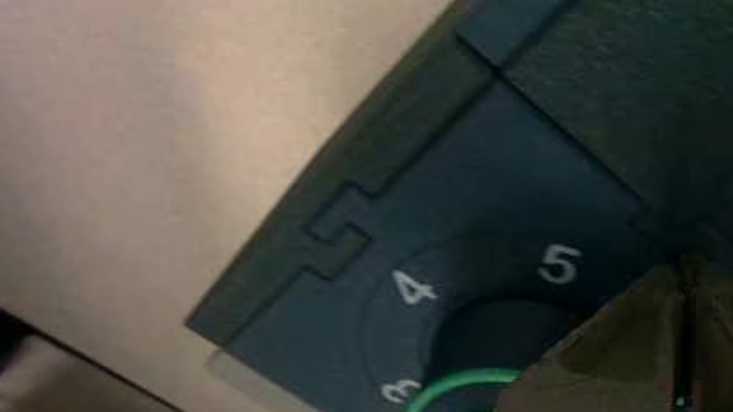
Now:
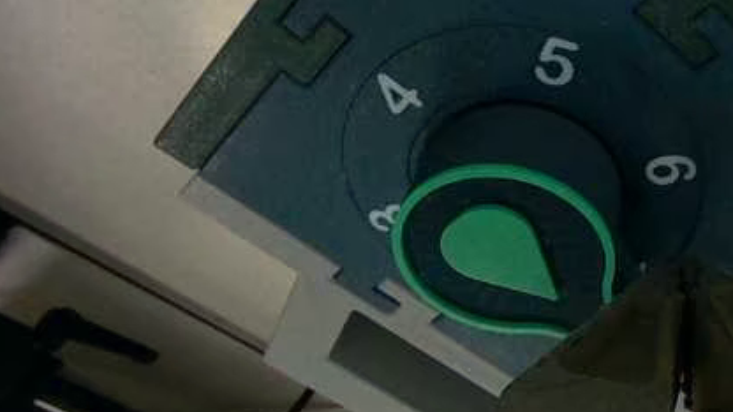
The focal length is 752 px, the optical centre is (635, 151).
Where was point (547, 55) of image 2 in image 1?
[550, 259]
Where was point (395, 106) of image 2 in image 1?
[410, 298]
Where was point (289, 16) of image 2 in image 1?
[315, 224]
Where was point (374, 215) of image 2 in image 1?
[387, 388]
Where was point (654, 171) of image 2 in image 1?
hidden
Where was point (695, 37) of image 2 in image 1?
[686, 246]
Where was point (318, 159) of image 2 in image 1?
[336, 340]
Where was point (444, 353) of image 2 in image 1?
out of view
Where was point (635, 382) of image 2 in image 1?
on the gripper
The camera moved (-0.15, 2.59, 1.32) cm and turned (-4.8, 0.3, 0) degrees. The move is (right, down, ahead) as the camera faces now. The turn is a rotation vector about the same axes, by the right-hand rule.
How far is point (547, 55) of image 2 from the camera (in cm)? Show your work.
Same point in image 1: (550, 259)
Lens distortion: small
Without the rotation = (550, 259) rotated by (4.8, -0.3, 0) degrees = (547, 195)
Parallax in y = 195 - 55 = 140 px
Pixels from centre = 195 - 151 = 44 px
Depth = (focal length * move down - pixels from centre * move ahead) / parallax = (752 * 2.59 - 44 * 1.32) / 140 = (1947.68 - 58.08) / 140 = 1889.6 / 140 = 13.5 cm
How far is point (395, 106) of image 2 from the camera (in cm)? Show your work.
Same point in image 1: (410, 298)
Lens distortion: small
Without the rotation = (410, 298) rotated by (4.8, -0.3, 0) degrees = (409, 234)
Parallax in y = 234 - 106 = 128 px
Pixels from centre = 234 - 151 = 83 px
Depth = (focal length * move down - pixels from centre * move ahead) / parallax = (752 * 2.59 - 83 * 1.32) / 128 = (1947.68 - 109.56) / 128 = 1838.12 / 128 = 14.4 cm
